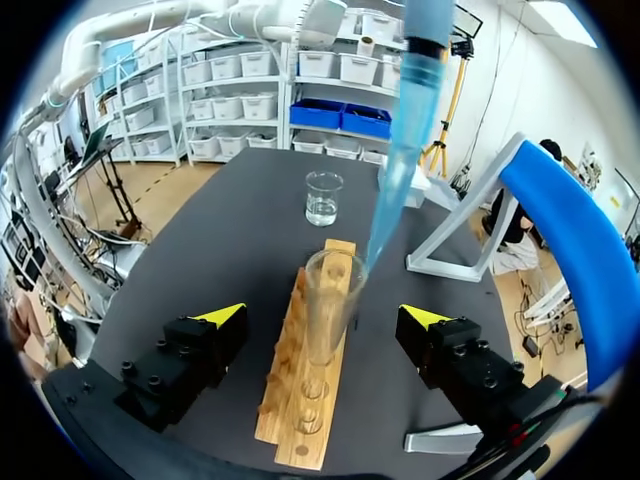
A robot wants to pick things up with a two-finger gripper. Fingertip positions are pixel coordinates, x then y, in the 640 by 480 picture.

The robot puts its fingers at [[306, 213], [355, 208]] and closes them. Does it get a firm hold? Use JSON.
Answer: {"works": false, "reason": "slips"}

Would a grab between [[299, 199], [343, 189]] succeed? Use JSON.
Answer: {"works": true}

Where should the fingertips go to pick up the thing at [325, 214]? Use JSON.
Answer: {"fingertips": [[299, 191], [346, 197]]}

